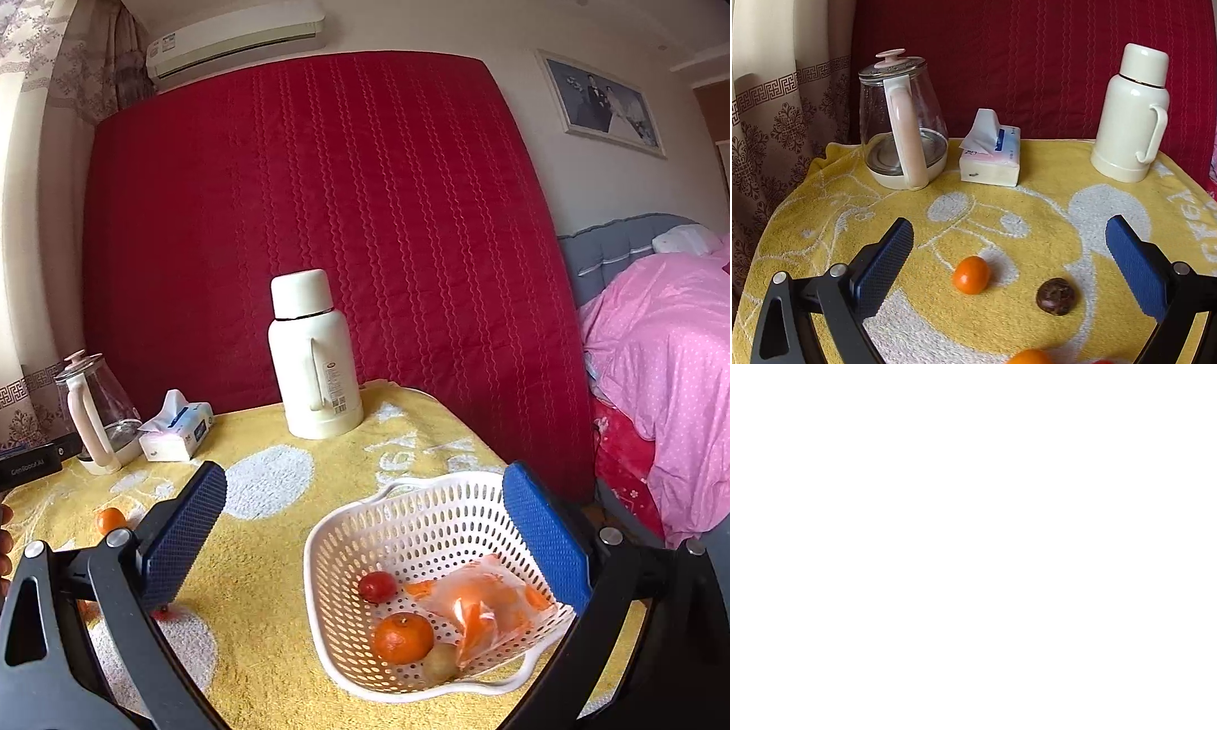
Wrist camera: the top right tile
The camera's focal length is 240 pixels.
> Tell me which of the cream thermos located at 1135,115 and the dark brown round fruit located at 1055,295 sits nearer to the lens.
The dark brown round fruit.
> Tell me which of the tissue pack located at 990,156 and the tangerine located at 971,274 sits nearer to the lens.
The tangerine.
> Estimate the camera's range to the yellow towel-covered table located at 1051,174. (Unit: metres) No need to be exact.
Its depth is about 0.42 m.
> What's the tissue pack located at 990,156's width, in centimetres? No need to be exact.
10 cm
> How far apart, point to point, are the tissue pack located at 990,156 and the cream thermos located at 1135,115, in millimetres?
~247 mm
